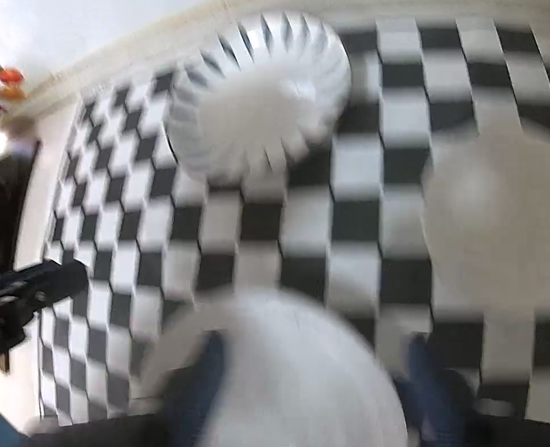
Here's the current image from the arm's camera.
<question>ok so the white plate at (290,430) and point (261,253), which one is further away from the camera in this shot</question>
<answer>Farther: point (261,253)</answer>
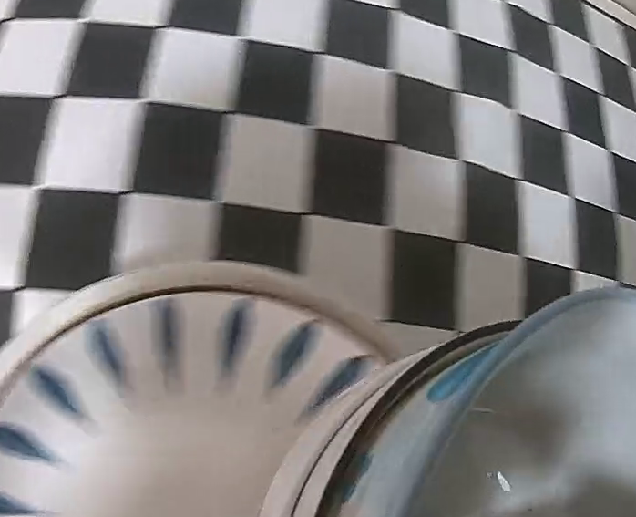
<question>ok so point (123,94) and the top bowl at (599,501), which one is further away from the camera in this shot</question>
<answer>Farther: point (123,94)</answer>
